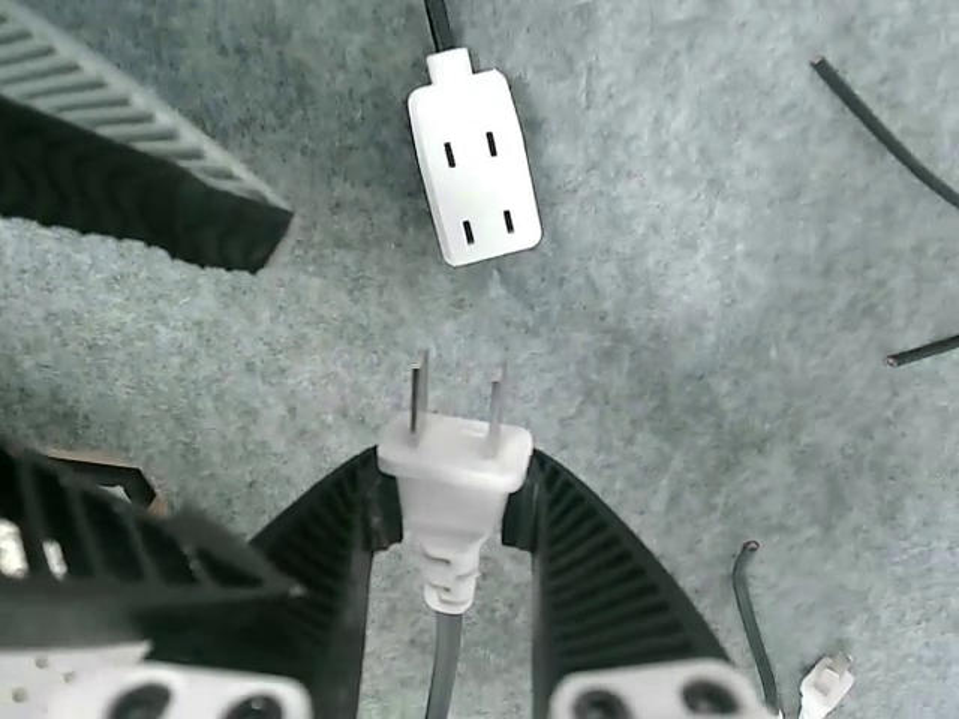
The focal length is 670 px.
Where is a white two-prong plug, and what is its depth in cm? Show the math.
Position in the image: (451, 451)
Edges: (377, 462), (503, 516)
Apparent size = √((503 - 377)² + (516 - 462)²) = 137 px
Real size ≈ 2.5 cm
Depth = focal length × real size / apparent size = 670 × 2.5 / 137 = 12.2 cm
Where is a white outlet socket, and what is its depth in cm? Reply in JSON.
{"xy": [477, 168], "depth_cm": 19.4}
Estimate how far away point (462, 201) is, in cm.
19.7
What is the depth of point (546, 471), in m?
0.129
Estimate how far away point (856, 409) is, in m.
0.252
